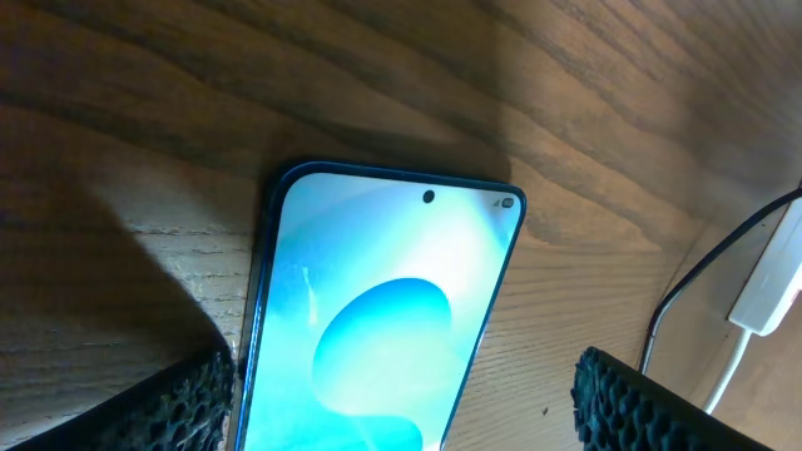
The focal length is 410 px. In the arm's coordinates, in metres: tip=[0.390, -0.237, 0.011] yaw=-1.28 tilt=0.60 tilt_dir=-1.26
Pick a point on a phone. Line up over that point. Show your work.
Phone: at (382, 252)
Where the gripper would land: (367, 333)
Gap right in the picture: about 0.005 m
Gap up in the picture: about 0.024 m
Picture right, in the arm's axes = (cos(yaw), sin(yaw)) = (cos(-1.28), sin(-1.28)) = (0.287, -0.958)
Picture up, in the arm's axes = (-sin(yaw), cos(yaw)) = (0.958, 0.287)
Move = gap right * picture right + gap up * picture up = 0.005 * (0.287, -0.958) + 0.024 * (0.958, 0.287) = (0.024, 0.002) m
Goal = tip + move = (0.390, -0.237) + (0.024, 0.002) = (0.414, -0.235) m
Distance to move = sqrt(0.024^2 + 0.002^2) = 0.024 m
Already lined up (within 0.02 m)? 0.024 >= 0.02, so no
